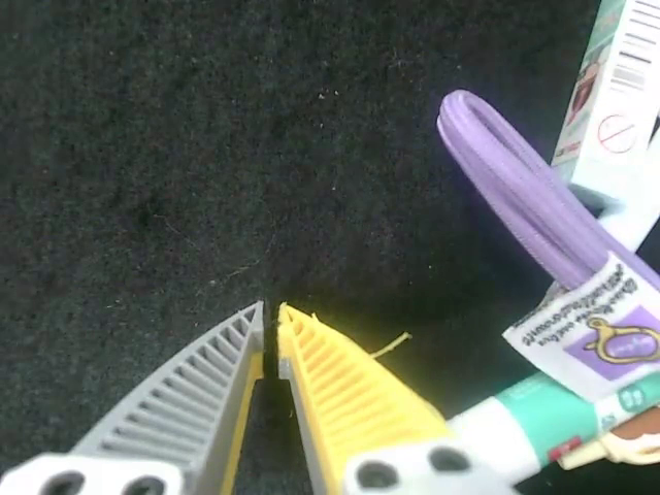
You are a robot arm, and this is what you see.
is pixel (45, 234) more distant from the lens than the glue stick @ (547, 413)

Yep

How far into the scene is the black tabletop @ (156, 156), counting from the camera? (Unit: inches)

5.6in

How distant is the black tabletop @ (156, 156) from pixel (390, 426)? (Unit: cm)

10.4cm

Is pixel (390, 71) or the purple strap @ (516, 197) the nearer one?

The purple strap @ (516, 197)

